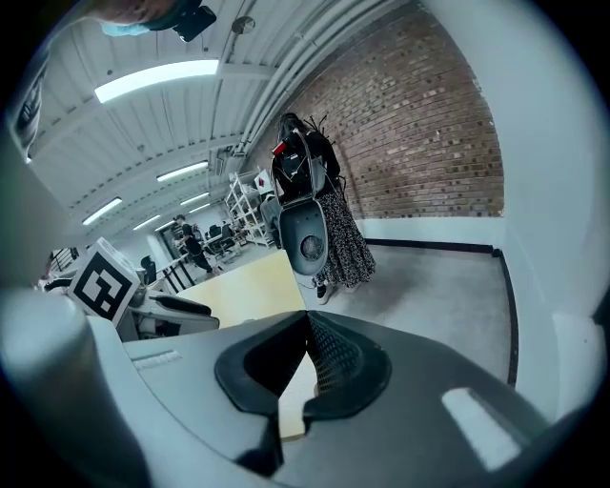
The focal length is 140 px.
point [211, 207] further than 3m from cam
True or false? True
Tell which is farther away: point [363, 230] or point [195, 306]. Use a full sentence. Out of point [363, 230] and point [195, 306], the one further from the camera is point [363, 230].
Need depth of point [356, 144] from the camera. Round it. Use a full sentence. Judging by eye, point [356, 144] is 1.4m from the camera.
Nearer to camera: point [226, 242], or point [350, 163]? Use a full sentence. Of point [226, 242] and point [350, 163], nearest the camera position is point [350, 163].
